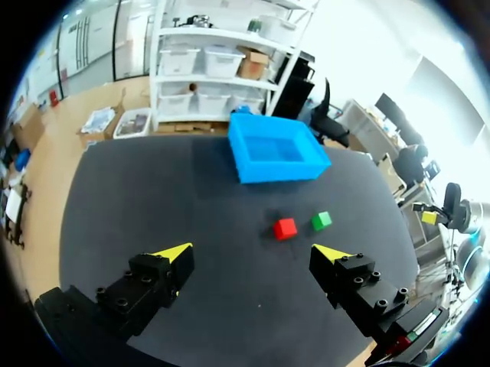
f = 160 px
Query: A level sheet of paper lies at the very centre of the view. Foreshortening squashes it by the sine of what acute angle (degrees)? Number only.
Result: 52
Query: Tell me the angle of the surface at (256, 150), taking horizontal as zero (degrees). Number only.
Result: 2
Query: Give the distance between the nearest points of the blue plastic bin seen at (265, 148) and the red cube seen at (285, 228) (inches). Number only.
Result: 3.8
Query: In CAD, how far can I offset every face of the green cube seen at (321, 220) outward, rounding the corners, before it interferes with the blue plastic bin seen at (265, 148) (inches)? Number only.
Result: 3.9
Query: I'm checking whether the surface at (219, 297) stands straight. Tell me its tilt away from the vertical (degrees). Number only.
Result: 90
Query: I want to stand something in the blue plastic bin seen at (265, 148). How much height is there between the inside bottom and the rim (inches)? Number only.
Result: 2.7
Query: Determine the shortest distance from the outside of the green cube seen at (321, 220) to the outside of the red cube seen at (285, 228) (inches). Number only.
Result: 2.6
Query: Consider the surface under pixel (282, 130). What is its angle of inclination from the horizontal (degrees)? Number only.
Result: 86
